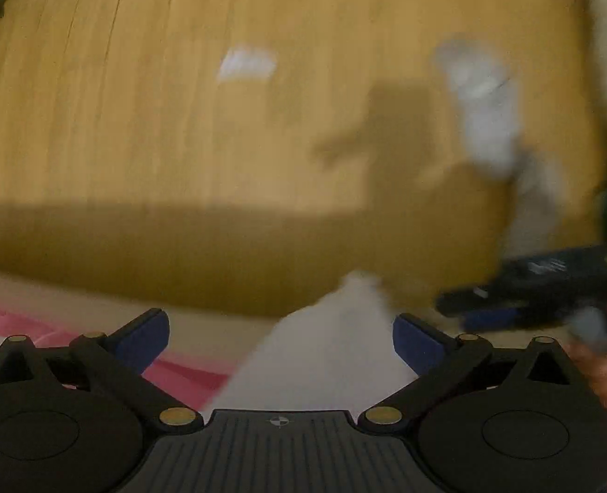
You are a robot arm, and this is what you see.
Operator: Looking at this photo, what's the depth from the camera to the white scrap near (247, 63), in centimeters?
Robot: Approximately 52 cm.
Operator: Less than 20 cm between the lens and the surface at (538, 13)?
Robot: no
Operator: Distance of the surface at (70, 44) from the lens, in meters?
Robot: Depth: 0.53 m.
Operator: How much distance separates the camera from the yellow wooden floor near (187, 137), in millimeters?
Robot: About 544 mm from the camera.
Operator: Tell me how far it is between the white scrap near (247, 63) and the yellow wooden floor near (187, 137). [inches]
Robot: That's roughly 6 in.
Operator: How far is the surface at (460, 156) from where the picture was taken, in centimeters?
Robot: Looks like 51 cm.
